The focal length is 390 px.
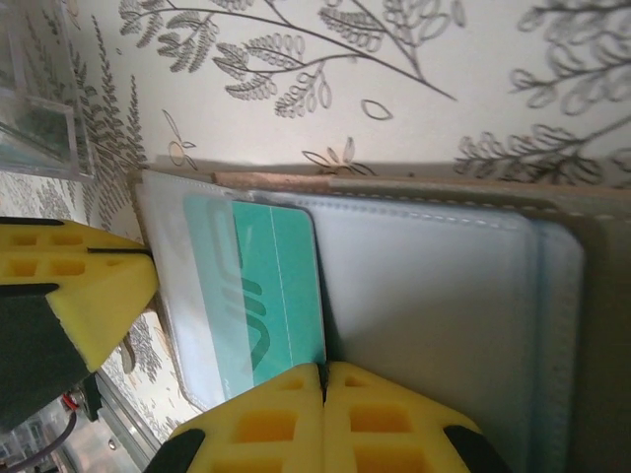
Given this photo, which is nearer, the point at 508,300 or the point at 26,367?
the point at 508,300

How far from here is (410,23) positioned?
6.2 cm

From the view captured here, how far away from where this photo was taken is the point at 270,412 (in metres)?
0.07

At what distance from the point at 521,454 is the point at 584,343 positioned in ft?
0.08

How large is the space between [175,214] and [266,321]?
0.05 m

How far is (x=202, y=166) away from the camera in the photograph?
11.4 cm

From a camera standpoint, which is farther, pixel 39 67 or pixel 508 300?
pixel 39 67

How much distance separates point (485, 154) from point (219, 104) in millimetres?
69

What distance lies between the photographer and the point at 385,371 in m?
0.08

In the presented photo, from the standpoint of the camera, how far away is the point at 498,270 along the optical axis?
60mm

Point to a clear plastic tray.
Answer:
(39,129)

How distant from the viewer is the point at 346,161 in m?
0.08

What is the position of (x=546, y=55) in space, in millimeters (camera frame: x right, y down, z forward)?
(31, -25, 52)

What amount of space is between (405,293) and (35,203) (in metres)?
0.29

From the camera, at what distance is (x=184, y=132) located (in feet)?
0.38

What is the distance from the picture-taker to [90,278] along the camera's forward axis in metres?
0.12

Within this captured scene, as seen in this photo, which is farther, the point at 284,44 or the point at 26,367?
the point at 26,367

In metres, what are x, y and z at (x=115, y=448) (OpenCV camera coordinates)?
(-0.174, 0.182, 0.326)
